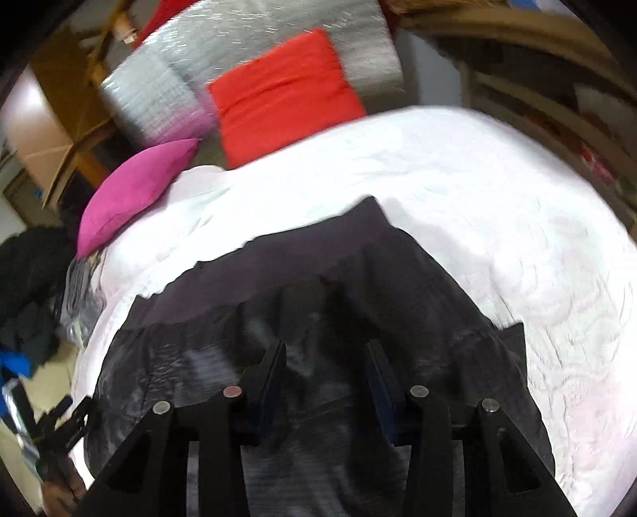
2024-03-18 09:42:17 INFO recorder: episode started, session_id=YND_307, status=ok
Q1. How far into the scene is the surface at (389, 191), counting from the camera? Measure in centimeters.
A1. Estimated at 28.3 cm.

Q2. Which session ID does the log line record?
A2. YND_307

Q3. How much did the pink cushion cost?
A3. Can't tell from the photo.

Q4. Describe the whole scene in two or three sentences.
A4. A dark piece of fabric, possibly a garment, is spread out on a white quilted surface that looks like a bed. Red and pink cushions lie at the far end near a shiny silvery covering, with wooden furniture around the edges. Black gripper jaws reach in from the bottom of the view.

Q5. Between the surface at (348, 237) and the surface at (278, 310), which is at greater depth?
A5. Farther: the surface at (348, 237)

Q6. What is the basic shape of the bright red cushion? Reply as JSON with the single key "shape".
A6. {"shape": "square"}

Q7. Looking at this photo, what's the depth of the garment near (397, 278)? Measure in centimeters.
A7. 15.8 cm or so.

Q8. Depth reading at the surface at (317, 181)? Measure in centimeters.
A8. Approximately 35.2 cm.

